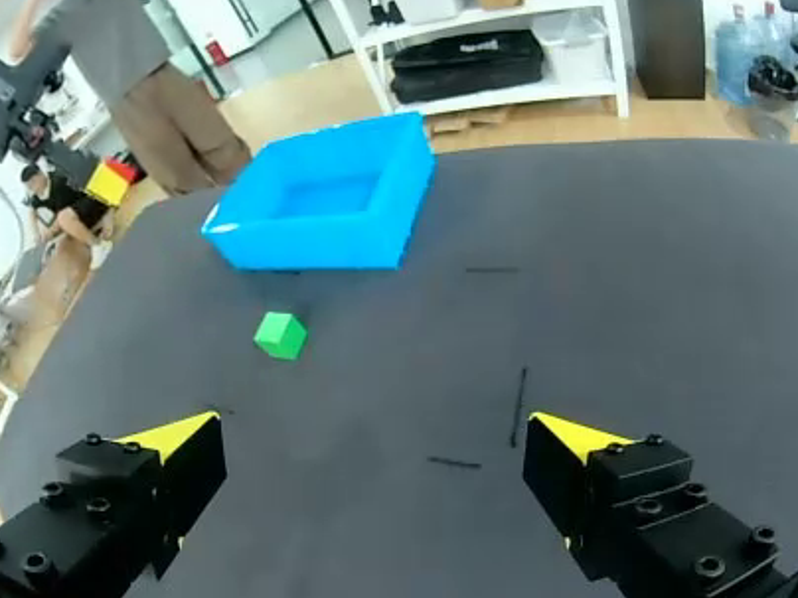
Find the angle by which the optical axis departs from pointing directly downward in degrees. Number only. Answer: 43
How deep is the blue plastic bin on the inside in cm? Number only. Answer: 7
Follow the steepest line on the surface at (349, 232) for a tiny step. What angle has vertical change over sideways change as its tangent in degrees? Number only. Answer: 88
